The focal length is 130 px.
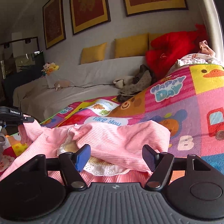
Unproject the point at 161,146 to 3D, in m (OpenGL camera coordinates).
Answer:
(0.091, -0.065, -0.220)

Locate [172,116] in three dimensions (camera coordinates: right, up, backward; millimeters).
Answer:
(172, -11, -338)

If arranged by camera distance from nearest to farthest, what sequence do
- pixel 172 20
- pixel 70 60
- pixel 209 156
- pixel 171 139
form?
1. pixel 209 156
2. pixel 171 139
3. pixel 172 20
4. pixel 70 60

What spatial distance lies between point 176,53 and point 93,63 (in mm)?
968

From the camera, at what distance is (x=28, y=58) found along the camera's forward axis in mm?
2128

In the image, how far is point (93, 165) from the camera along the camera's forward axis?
222 mm

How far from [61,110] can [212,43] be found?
1.13m

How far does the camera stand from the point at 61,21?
5.417 ft

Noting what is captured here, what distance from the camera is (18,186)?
0.143 feet

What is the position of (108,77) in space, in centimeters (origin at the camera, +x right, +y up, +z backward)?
(-3.4, 35.6, -130.0)

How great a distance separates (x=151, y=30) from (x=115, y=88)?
73.3 centimetres

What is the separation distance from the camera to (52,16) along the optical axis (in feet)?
5.62

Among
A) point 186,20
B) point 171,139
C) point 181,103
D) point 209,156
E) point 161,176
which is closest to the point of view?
point 161,176

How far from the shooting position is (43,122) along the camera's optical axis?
773 mm

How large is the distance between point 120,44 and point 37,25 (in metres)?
2.26

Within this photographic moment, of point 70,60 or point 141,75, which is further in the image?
point 70,60

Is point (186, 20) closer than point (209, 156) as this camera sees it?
No

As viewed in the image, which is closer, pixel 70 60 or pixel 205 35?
pixel 205 35

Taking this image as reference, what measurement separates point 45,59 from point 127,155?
2.75 meters

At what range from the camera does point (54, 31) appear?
1825 mm

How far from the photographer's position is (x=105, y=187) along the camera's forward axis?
54 mm

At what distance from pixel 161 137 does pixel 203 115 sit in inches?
5.05

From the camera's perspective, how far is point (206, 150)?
18.5 cm
